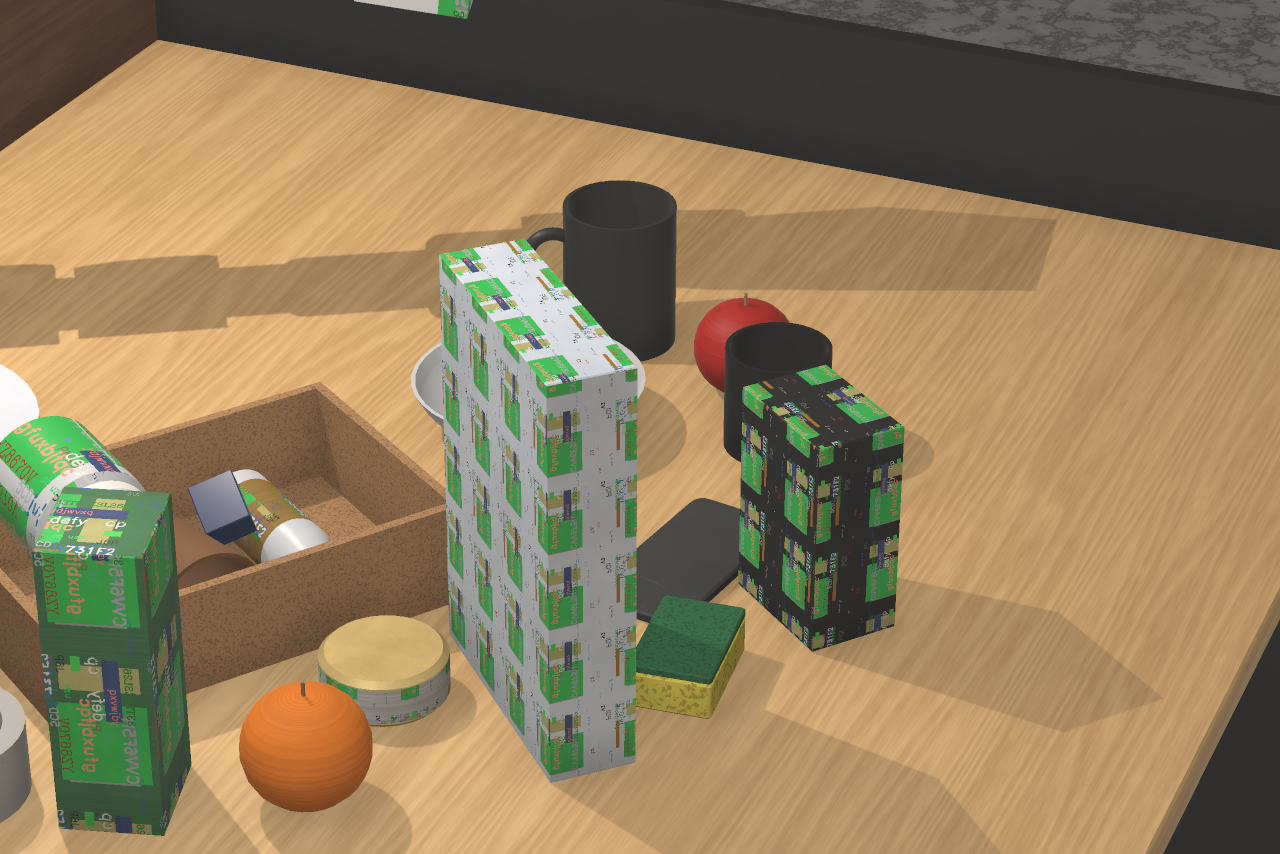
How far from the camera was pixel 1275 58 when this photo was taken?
5212 millimetres

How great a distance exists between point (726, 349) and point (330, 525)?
0.313 meters

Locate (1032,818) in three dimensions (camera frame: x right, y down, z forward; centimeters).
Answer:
(24.2, 24.1, 209.2)

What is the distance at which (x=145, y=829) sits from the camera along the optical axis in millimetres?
2070

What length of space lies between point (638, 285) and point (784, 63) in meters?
0.389

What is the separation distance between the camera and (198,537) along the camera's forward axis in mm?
2232

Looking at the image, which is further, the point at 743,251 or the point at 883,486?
the point at 743,251

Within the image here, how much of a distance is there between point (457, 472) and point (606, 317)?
42.3 cm

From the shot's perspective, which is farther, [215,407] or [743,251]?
[743,251]

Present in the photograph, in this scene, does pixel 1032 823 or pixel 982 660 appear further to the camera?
pixel 982 660

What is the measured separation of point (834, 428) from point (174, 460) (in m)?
0.479

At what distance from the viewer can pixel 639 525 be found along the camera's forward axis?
2.390 metres

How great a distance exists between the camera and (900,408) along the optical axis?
2.536 metres

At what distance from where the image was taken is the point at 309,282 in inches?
106.65

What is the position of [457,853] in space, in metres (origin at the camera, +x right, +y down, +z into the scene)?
(-0.111, 0.258, 2.058)

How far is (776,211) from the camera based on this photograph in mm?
2824

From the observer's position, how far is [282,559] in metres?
2.207

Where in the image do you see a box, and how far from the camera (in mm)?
(820, 506), 2196 mm
